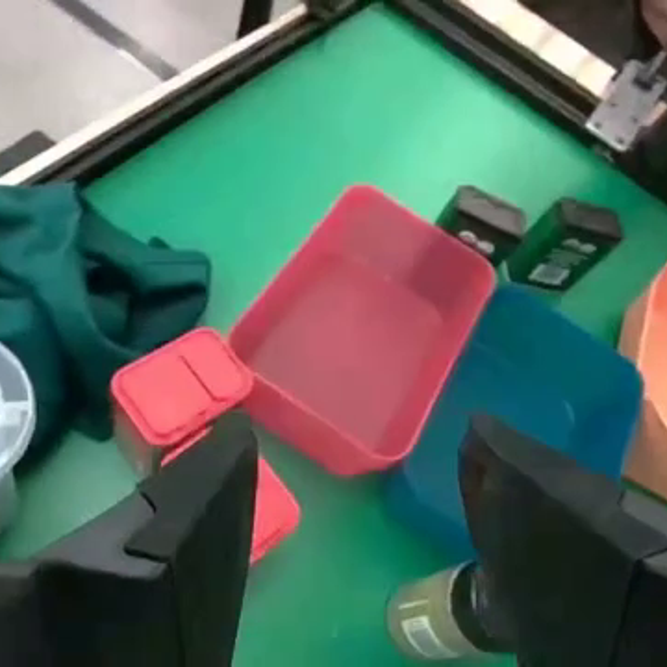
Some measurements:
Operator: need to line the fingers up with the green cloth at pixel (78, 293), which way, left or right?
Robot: left
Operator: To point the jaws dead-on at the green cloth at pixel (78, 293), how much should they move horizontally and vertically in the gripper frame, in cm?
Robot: 12.9 left, 3.1 down
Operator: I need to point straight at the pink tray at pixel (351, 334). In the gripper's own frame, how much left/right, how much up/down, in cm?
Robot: 2.7 right, 9.7 down
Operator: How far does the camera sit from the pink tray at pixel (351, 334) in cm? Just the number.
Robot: 45.6
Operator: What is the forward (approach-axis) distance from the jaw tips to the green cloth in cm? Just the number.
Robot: 21.1
